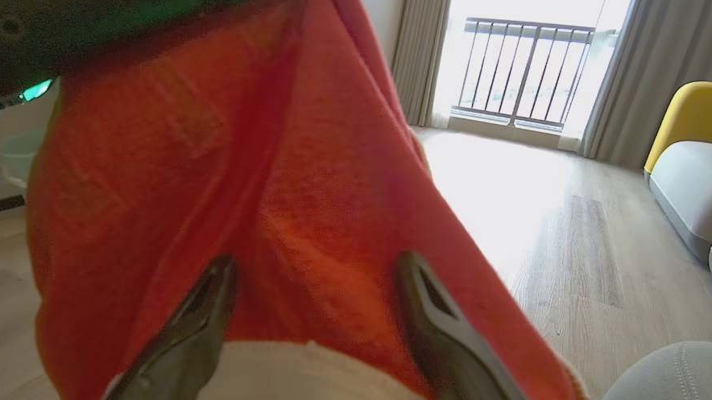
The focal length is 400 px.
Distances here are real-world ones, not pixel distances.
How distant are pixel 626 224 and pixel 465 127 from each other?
5.576ft

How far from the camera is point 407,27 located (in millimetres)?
3204

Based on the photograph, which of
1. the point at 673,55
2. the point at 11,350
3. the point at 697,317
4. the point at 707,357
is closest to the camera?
the point at 707,357

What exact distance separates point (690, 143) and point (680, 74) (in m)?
0.94

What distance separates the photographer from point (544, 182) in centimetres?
220.0

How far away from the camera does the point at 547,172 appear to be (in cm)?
240.1

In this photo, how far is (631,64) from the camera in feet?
9.08

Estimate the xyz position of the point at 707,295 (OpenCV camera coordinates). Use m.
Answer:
(1.040, 0.285, 1.269)

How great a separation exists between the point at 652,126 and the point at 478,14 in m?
1.44

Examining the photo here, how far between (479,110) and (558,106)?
54.9 centimetres

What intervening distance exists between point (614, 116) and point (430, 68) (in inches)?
50.82

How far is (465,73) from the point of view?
3321 millimetres

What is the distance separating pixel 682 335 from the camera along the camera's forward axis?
106.5 cm

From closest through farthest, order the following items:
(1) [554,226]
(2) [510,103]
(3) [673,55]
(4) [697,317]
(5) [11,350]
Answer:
(5) [11,350], (4) [697,317], (1) [554,226], (3) [673,55], (2) [510,103]

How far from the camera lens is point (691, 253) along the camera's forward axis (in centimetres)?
155.4

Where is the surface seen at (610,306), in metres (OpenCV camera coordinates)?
(0.684, 0.288, 1.148)

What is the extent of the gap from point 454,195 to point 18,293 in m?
1.57

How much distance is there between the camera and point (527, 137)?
10.284 ft

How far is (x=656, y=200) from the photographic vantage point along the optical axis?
2.06m

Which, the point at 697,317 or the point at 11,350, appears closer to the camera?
the point at 11,350

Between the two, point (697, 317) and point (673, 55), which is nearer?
point (697, 317)

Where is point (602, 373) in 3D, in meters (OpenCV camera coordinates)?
(0.525, 0.372, 0.902)

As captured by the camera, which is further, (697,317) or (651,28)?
(651,28)
